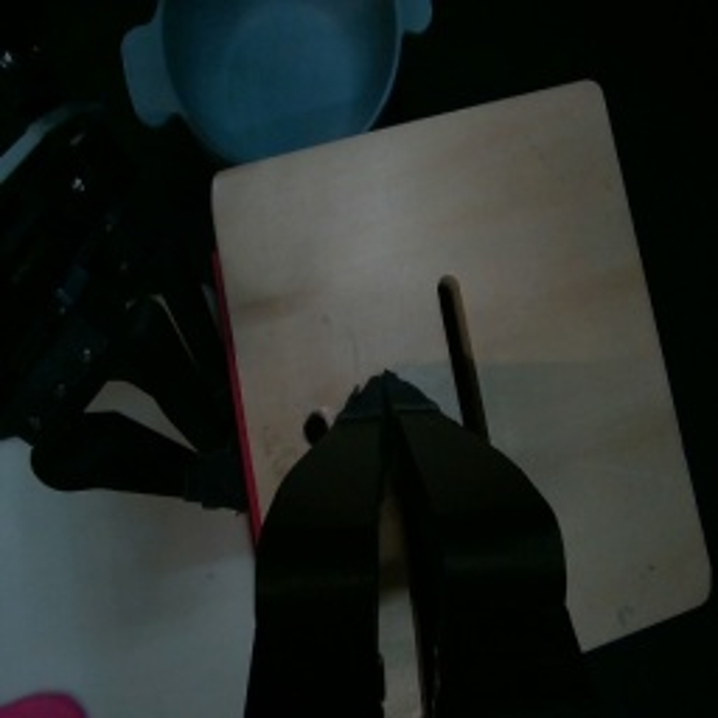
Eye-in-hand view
[request] i need the depth for the pale wooden box at (559, 281)
[cm] A rough figure will do. Say it as you would aloud.
[reply] Fifteen centimetres.
[request] What's the depth of the spot at (584, 262) in this frame, in cm? A rough figure will do. Say it as you would aloud.
[reply] Fifteen centimetres.
[request] What's the camera depth reading for the spot at (220, 200), in cm? A rough figure will do. Say it as you would aloud.
[reply] Fourteen centimetres.
[request] please estimate depth for the spot at (256, 385)
[cm] A rough figure will do. Say it as you would aloud.
[reply] Fourteen centimetres.
[request] From where this photo was taken, how far away is the spot at (556, 197), in cm? A rough figure will do. Say it as you would aloud.
[reply] Fifteen centimetres.
